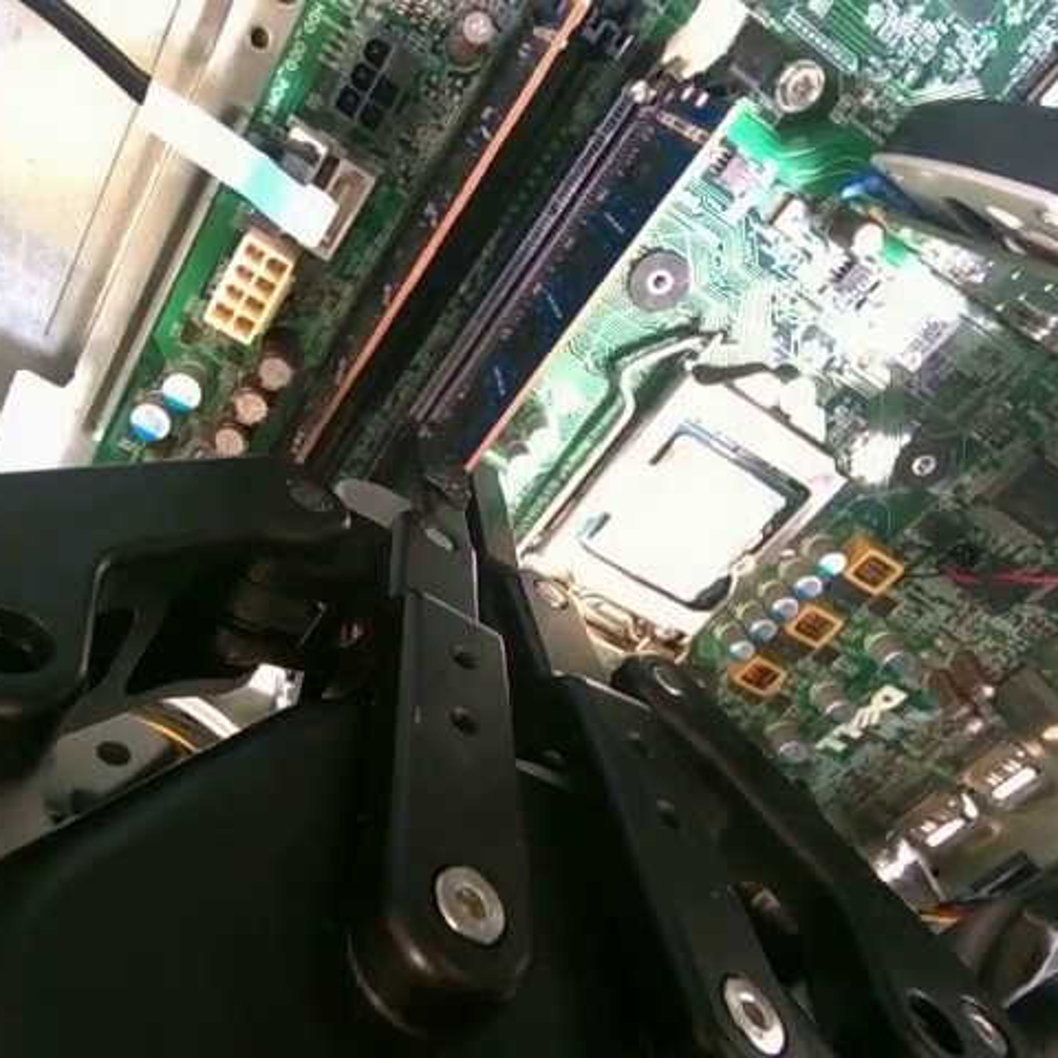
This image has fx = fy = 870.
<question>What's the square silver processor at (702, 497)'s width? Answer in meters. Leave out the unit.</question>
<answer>0.054</answer>
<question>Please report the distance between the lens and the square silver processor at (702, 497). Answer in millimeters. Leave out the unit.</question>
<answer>189</answer>
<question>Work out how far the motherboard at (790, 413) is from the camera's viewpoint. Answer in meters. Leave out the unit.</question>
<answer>0.181</answer>
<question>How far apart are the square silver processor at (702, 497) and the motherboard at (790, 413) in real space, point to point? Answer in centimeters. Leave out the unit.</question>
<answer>2.5</answer>
